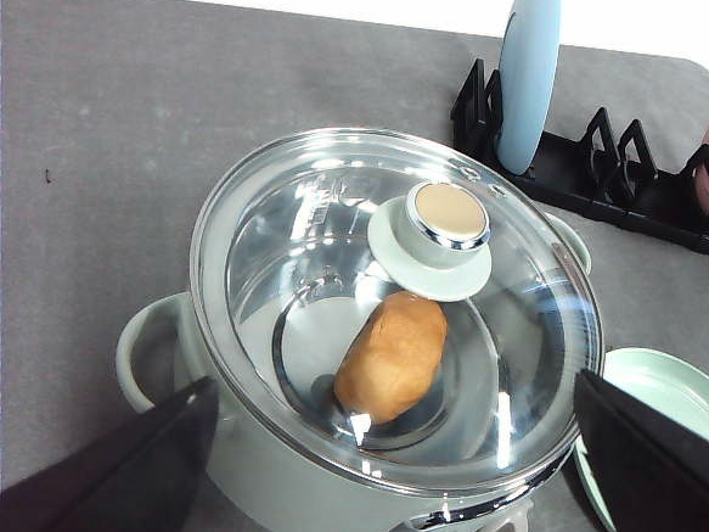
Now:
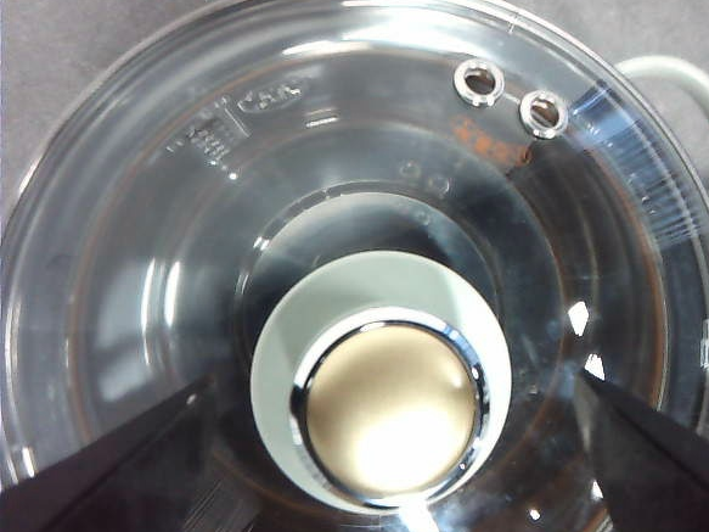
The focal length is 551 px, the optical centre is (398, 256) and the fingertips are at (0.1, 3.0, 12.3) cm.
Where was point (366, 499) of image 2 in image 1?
[447, 237]
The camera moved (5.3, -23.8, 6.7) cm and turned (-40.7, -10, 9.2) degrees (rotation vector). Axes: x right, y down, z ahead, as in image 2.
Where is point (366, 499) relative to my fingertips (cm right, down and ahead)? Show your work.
Same point in image 1: (447, 237)
Lens distortion: small
Corrected for the turn = (447, 237) rotated by (40.7, 10, -9.2) degrees = (542, -286)
Disparity in y = -286 - 499 = -785 px
Pixels from centre = -286 - 256 = -542 px
Depth = (focal length · move down - pixels from centre · move ahead) / disparity = (551 · (-23.8) - (-542) · 6.7) / (-785) = (-13113.8 - (-3631.4)) / (-785) = -9482.4 / (-785) = 12.1 cm
Right of the camera = (x - centre x) · depth / focal length = (366 - 398) · 12.1 / 551 = -0.7 cm
Down from the camera = (y - centre y) · depth / focal length = (499 - 256) · 12.1 / 551 = 5.3 cm
Offset = (right, down, depth) - fingertips = (-0.7, 5.3, 12.1) - (0.1, 3.0, 12.3) = (-0.8, 2.3, -0.2) cm
Would the fingertips close on that exact spot? no
